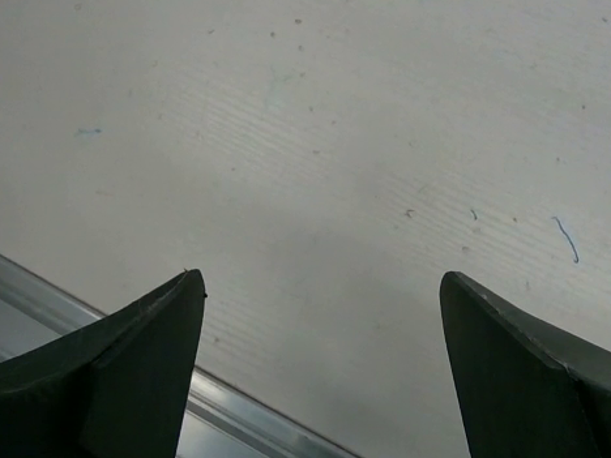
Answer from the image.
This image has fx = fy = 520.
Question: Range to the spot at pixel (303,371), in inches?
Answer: 9.9 inches

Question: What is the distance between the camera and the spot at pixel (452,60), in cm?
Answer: 26.2 centimetres

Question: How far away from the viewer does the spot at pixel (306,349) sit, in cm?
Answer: 25.2 centimetres

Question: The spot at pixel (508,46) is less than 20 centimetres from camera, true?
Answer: no

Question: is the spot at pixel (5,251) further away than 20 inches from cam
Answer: no

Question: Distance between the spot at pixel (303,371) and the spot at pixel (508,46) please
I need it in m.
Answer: 0.195 metres

